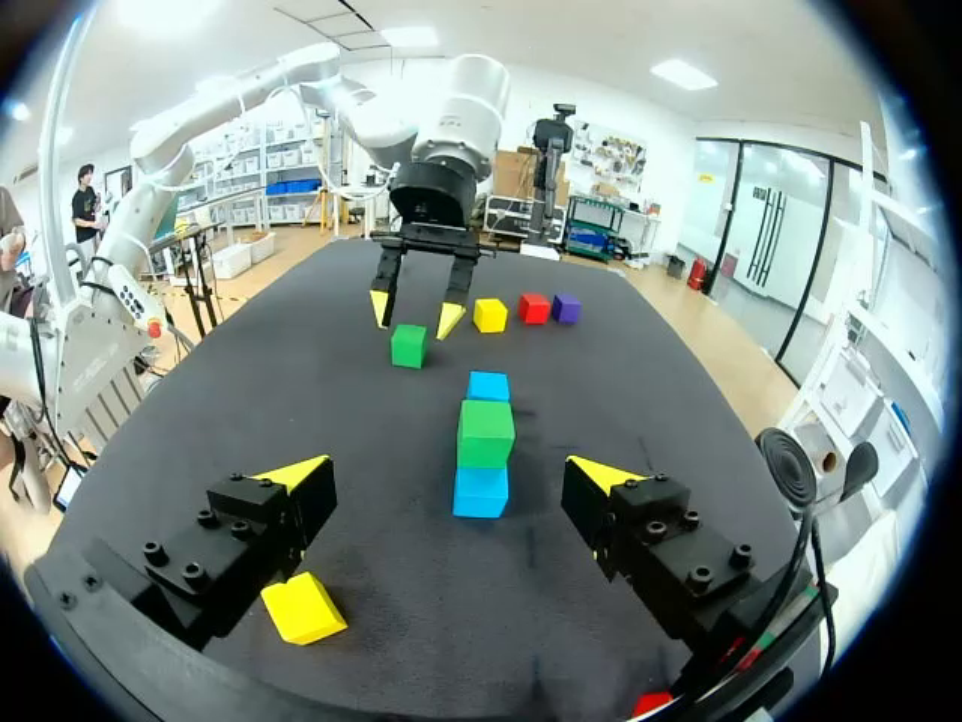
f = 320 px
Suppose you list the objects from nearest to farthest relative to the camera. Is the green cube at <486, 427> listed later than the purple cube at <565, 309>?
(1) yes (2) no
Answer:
2
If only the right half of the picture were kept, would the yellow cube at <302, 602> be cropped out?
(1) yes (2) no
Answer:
1
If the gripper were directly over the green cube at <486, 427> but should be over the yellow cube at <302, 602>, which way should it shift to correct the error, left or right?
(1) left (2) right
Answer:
1
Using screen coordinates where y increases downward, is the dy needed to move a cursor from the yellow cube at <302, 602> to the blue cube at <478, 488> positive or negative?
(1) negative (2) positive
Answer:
1
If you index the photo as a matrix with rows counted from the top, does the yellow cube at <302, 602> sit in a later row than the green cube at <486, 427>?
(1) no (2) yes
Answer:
2
